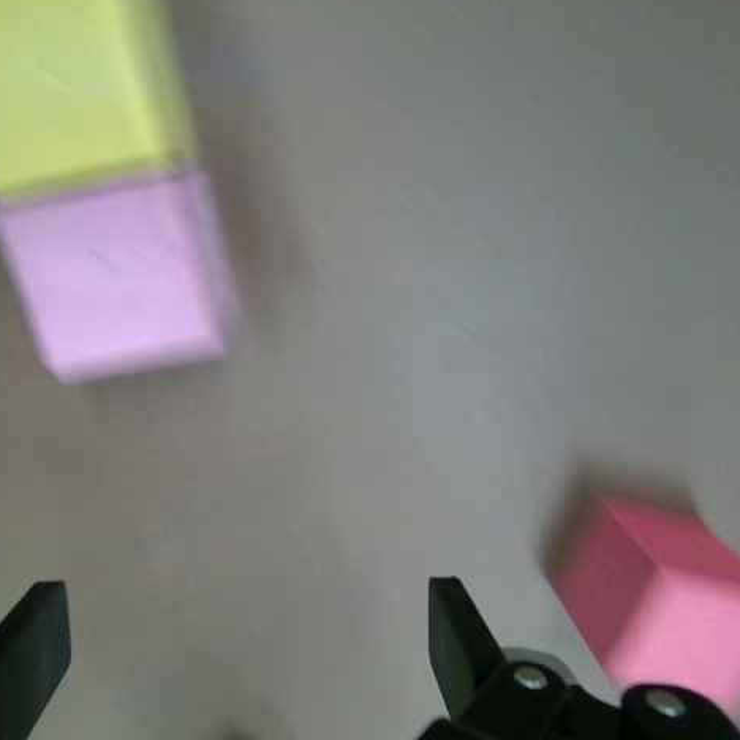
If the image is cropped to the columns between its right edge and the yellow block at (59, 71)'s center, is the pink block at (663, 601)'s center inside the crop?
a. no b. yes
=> b
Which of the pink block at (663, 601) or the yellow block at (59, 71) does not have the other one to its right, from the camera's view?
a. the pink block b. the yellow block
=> a
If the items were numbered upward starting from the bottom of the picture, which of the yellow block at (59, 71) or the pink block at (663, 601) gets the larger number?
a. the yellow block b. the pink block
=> a
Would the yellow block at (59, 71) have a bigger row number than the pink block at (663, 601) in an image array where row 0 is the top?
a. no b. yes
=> a
